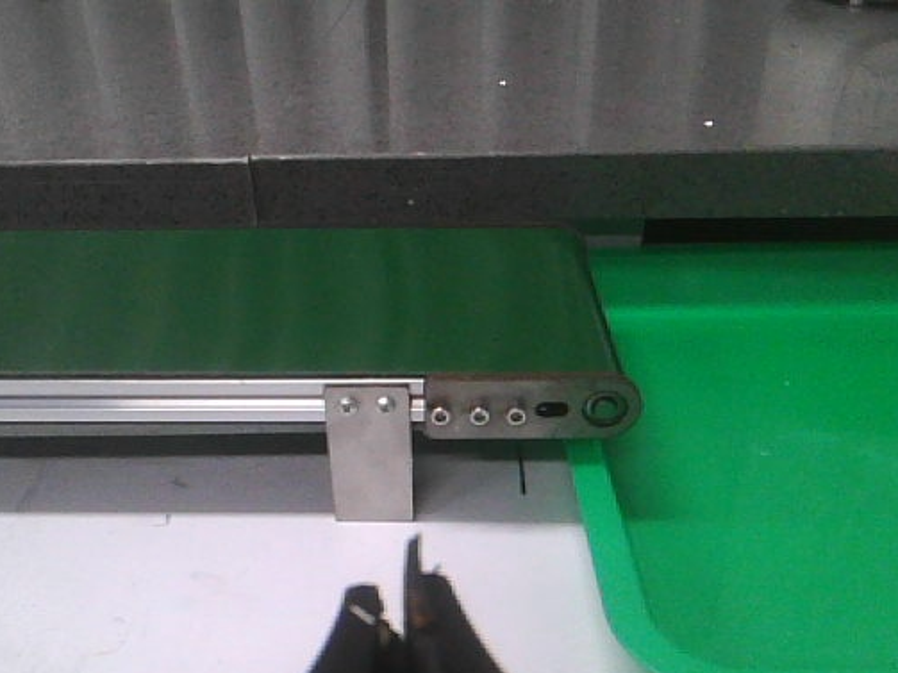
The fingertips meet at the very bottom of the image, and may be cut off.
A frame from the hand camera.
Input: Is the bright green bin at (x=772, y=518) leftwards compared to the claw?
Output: no
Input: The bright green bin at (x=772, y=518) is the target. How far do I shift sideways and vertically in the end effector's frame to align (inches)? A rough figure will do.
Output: right: 6 inches, down: 4 inches
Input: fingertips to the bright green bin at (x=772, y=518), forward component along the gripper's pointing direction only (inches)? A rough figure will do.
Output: 9 inches
